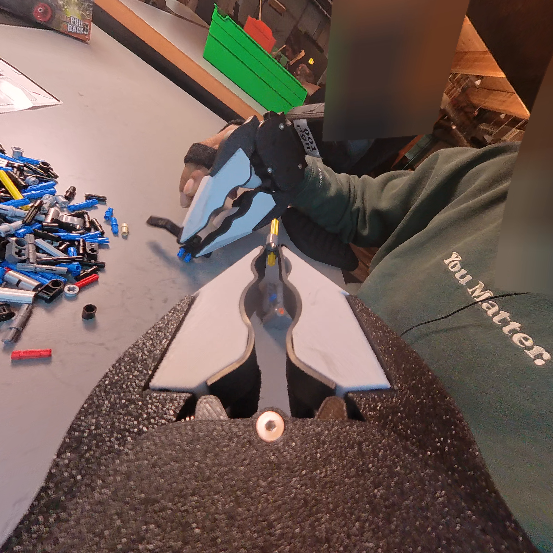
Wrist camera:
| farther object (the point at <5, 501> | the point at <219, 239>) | The point at <219, 239> |
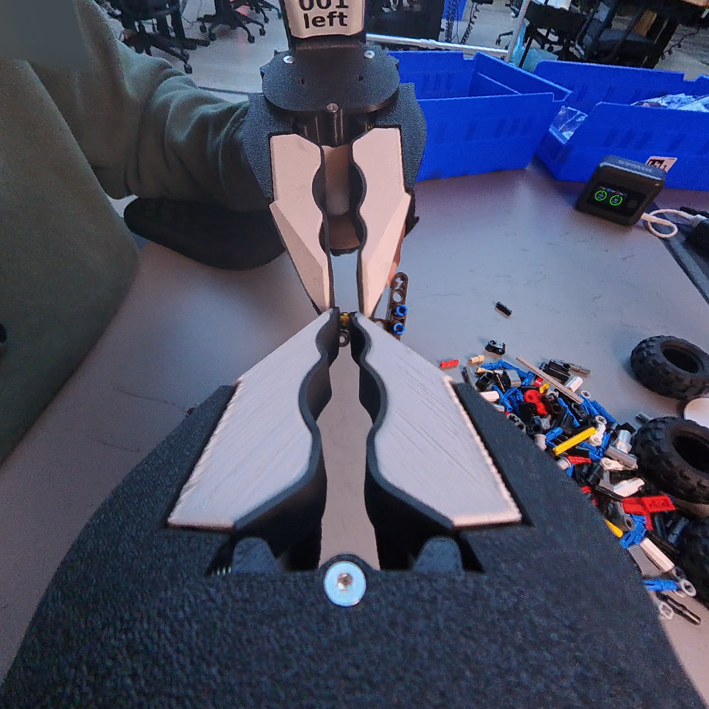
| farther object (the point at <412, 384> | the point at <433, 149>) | The point at <433, 149> |
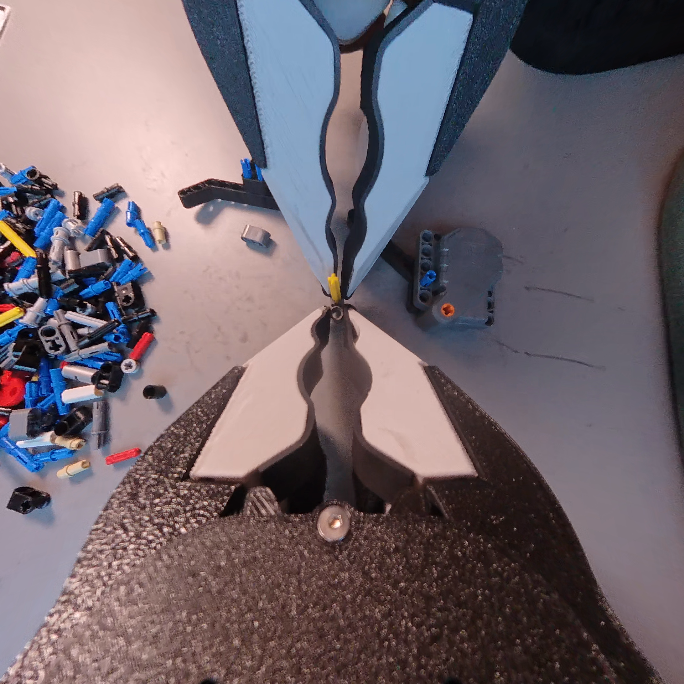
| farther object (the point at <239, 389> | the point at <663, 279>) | The point at <663, 279> |
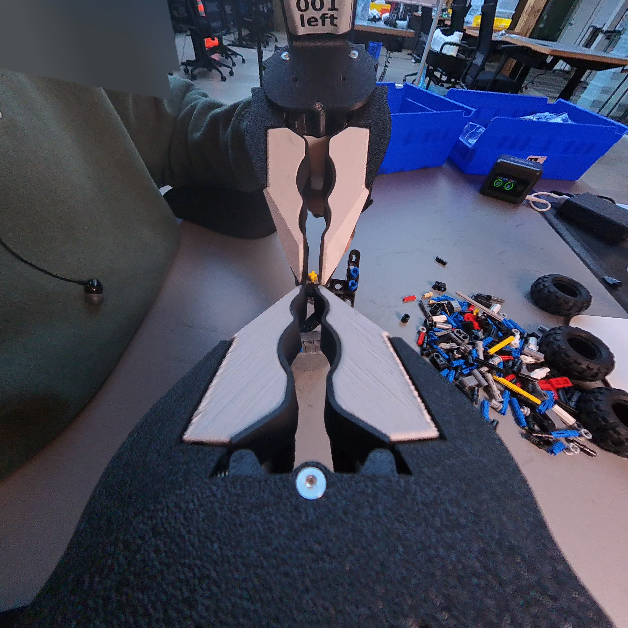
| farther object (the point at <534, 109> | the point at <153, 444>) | The point at <534, 109> |
